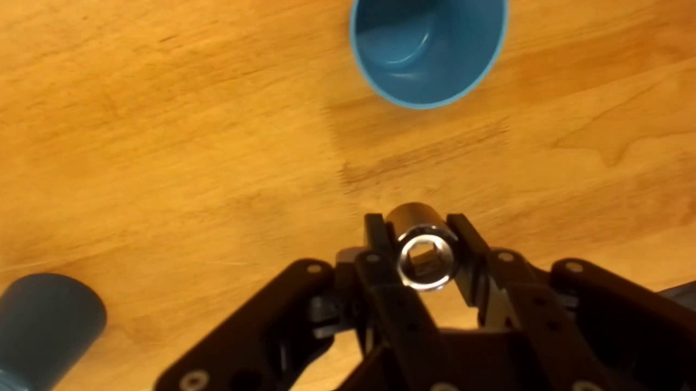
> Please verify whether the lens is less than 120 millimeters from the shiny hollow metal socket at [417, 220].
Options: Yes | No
No
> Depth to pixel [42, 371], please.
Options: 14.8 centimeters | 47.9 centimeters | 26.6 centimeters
26.6 centimeters
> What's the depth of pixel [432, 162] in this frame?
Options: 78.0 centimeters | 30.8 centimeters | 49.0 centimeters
30.8 centimeters
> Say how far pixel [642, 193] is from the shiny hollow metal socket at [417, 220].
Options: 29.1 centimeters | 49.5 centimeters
29.1 centimeters
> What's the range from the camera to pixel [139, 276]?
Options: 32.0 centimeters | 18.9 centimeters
32.0 centimeters
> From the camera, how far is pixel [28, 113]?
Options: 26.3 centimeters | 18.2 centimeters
26.3 centimeters
